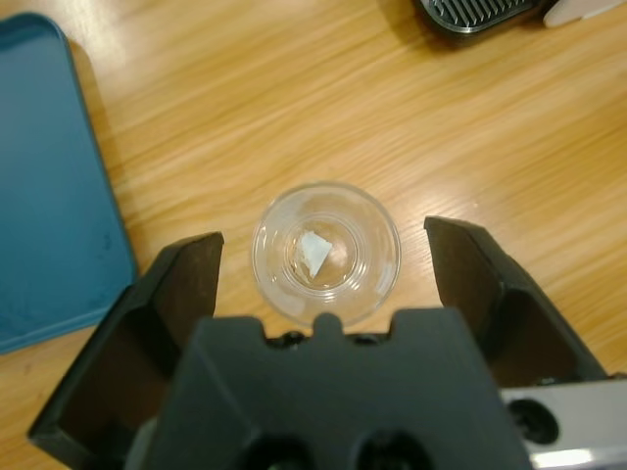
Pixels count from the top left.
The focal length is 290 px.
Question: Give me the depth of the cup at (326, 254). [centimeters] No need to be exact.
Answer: The camera is 21 cm from the cup at (326, 254).

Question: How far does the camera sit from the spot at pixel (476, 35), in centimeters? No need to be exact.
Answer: 20 cm from the camera.

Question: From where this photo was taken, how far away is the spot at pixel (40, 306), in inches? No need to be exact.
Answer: The camera is 8 in from the spot at pixel (40, 306).

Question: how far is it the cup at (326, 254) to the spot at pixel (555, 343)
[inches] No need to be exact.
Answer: I get 6 in.

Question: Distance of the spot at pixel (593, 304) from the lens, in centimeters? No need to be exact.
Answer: Close to 23 cm.

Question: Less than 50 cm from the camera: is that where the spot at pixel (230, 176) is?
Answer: yes

